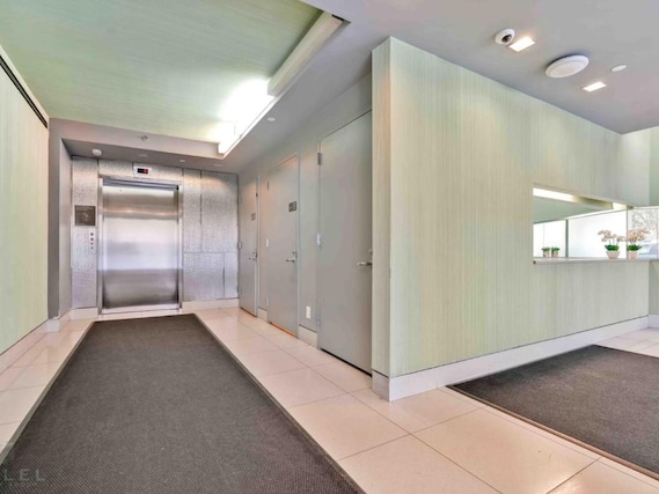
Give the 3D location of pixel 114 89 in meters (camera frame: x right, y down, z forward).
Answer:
(-2.40, -1.75, 3.63)

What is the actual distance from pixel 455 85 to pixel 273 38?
5.27 feet

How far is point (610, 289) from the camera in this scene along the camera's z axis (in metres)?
4.39

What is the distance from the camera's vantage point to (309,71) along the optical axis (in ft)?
9.27

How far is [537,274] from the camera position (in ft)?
11.4

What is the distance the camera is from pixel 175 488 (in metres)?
1.55

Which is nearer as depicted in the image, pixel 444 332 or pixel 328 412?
pixel 328 412

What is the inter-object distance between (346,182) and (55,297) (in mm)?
4275

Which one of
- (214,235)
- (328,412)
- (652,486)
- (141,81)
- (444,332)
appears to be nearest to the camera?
(652,486)

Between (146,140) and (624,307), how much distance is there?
7.33 metres

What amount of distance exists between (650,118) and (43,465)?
648 centimetres

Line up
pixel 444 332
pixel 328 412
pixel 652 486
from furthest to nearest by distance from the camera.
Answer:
pixel 444 332, pixel 328 412, pixel 652 486

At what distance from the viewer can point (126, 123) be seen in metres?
4.62

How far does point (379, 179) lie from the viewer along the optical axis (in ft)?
8.62

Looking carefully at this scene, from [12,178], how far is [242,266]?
359cm

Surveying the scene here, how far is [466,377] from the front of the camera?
290 centimetres

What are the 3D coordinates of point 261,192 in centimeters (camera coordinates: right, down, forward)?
(-113, -90, 540)

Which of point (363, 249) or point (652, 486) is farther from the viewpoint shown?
point (363, 249)

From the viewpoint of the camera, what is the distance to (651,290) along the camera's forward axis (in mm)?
5055

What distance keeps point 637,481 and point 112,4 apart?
4294mm

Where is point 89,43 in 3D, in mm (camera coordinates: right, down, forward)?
(-2051, -1743, 2786)

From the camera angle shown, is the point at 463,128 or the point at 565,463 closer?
the point at 565,463

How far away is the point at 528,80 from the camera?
3.11m
